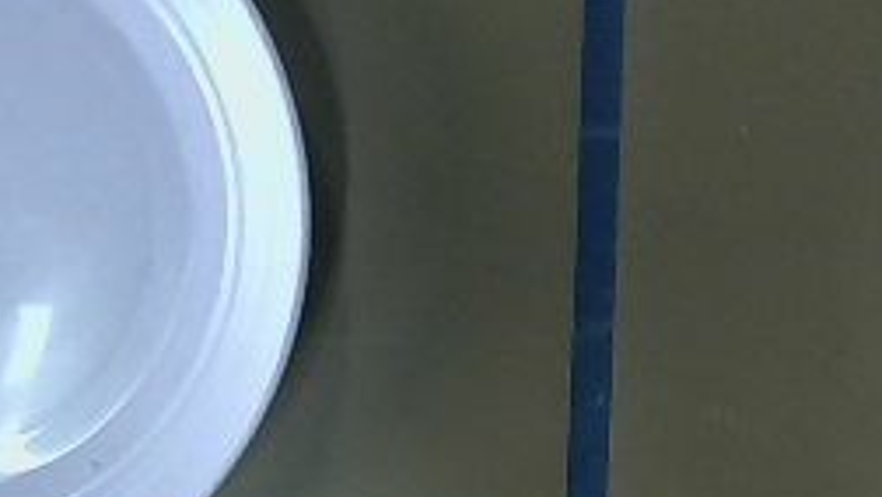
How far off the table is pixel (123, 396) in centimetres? It's 0.0 centimetres up.
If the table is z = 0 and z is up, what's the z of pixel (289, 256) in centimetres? Its height is 2.2 centimetres.
